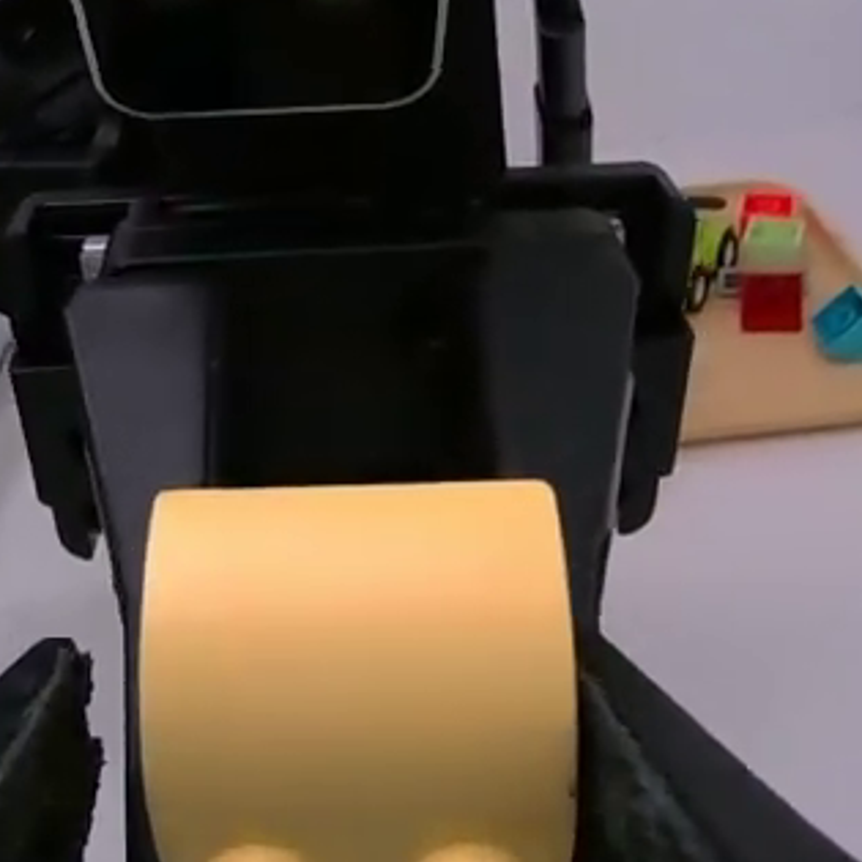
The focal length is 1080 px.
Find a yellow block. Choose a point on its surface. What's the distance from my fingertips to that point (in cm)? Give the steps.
Where the fingertips would meet: at (320, 693), depth ≈ 9.5 cm
Yellow block: at (359, 658), depth ≈ 8.0 cm
Ahead = object depth - fingertip depth = 8.0 - 9.5 = -1.5 cm
Right of the fingertips ≈ 0.3 cm
Down from the fingertips ≈ -0.8 cm
Distance = √(ahead² + right² + down²) = √((-1.5)² + 0.3² + (-0.8)²) = 1.7 cm
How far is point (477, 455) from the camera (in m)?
0.127
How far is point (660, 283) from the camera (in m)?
0.160
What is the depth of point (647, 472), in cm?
17.5
